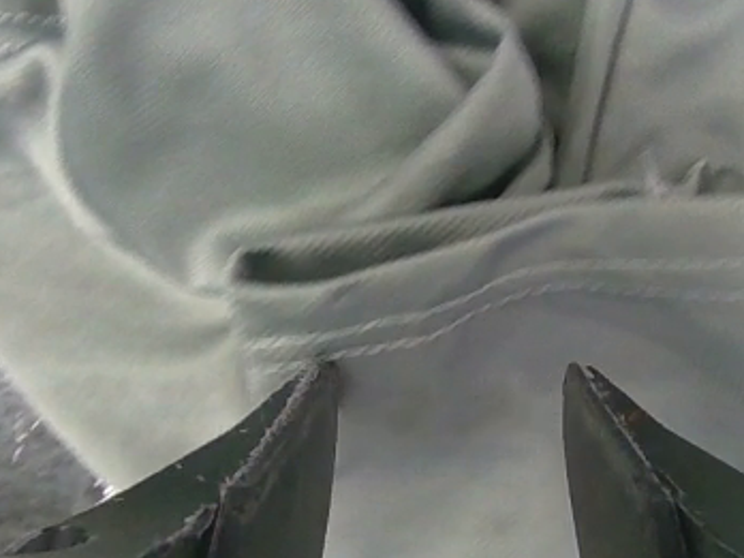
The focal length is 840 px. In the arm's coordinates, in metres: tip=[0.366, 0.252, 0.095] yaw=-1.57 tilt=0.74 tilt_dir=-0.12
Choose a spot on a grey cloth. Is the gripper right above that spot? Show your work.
Grey cloth: at (432, 73)
Going straight down, the gripper lands at: (440, 364)
Gap right in the image ≈ 0.000 m
Gap up in the image ≈ 0.055 m
Image right, in the arm's axes = (cos(yaw), sin(yaw)) = (cos(-1.57), sin(-1.57)) = (0.001, -1.000)
Image up, in the arm's axes = (-sin(yaw), cos(yaw)) = (1.000, 0.001)
Move = gap right × image right + gap up × image up = 0.000 × (0.001, -1.000) + 0.055 × (1.000, 0.001) = (0.055, 0.000) m
New position = tip + move = (0.366, 0.252) + (0.055, 0.000) = (0.421, 0.252) m
Distance to move = √(0.055² + 0.000²) = 0.055 m
Lined up (within 0.02 m)? 0.055 ≥ 0.02, so no
